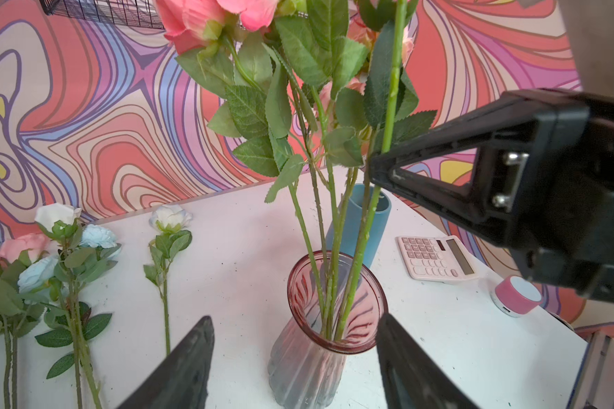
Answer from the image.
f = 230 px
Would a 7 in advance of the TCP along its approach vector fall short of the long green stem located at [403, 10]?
no

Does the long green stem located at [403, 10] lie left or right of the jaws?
right

